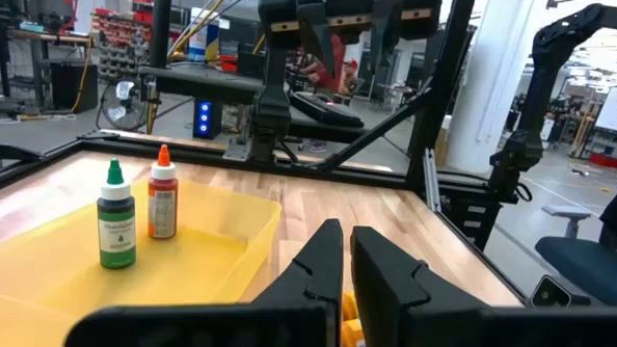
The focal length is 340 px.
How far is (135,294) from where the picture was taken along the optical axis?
30.2 cm

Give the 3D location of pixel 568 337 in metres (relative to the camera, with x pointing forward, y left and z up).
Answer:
(0.036, -0.029, -0.018)

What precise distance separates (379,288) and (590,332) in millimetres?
41

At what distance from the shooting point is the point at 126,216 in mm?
339

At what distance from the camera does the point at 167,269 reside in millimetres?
339

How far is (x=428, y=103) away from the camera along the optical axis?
0.708 m

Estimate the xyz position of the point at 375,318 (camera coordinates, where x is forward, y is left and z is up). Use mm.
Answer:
(76, -15, -33)

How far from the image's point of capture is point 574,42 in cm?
65.5

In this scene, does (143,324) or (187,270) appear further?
(187,270)

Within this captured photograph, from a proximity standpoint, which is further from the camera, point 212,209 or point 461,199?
point 461,199

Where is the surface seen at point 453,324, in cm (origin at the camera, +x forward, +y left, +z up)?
(4.4, -1.9, -2.0)

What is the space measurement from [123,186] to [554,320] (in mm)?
372

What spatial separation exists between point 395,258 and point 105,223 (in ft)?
1.102

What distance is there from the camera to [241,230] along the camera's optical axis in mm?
417

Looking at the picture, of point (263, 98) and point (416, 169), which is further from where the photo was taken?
point (416, 169)

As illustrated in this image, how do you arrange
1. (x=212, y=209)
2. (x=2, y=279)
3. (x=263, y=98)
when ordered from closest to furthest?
(x=2, y=279), (x=212, y=209), (x=263, y=98)

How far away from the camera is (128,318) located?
3.5 cm

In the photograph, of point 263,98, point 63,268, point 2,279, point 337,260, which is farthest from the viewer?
point 263,98

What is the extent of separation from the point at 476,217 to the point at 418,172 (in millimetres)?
216

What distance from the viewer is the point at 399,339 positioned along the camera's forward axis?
2.46 inches

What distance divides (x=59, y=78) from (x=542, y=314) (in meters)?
4.078

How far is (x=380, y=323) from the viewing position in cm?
7.3

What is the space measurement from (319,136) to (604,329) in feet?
2.672
